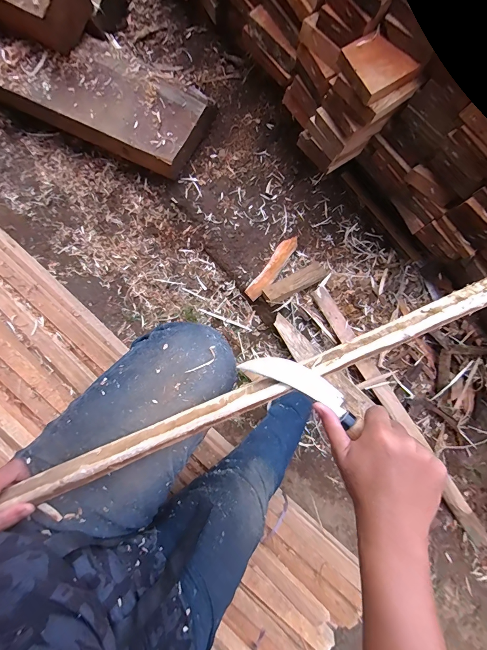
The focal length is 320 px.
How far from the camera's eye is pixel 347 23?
0.671 meters

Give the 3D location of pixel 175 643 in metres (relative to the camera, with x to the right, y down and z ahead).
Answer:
(-0.086, 0.399, 0.399)

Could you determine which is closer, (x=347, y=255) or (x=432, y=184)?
(x=432, y=184)

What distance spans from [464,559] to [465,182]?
114.8cm

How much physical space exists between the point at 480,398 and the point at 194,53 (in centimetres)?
156.1

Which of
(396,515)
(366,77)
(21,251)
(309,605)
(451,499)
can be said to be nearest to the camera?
(396,515)

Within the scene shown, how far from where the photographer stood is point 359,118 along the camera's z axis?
709mm

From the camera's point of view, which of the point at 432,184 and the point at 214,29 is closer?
the point at 432,184

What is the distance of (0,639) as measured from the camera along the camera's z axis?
22.5 cm

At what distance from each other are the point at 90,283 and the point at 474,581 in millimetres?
1575

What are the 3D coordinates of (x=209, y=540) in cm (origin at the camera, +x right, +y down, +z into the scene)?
(-5.5, 34.3, 50.8)

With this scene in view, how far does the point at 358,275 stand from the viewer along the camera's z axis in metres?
1.090

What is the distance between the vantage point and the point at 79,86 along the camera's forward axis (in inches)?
41.16

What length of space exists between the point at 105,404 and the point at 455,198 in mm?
907

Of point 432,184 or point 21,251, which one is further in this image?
point 21,251

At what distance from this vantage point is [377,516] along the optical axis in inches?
10.79

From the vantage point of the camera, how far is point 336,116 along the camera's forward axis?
0.754 metres

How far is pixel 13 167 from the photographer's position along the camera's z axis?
1.144m

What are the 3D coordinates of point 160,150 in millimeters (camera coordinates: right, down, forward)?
(-268, -560, 1024)

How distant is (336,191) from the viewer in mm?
1122

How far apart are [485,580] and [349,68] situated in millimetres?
1505

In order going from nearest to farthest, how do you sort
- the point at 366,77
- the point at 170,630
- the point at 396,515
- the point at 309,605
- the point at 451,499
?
the point at 396,515, the point at 170,630, the point at 366,77, the point at 309,605, the point at 451,499

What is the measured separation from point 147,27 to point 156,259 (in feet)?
2.774
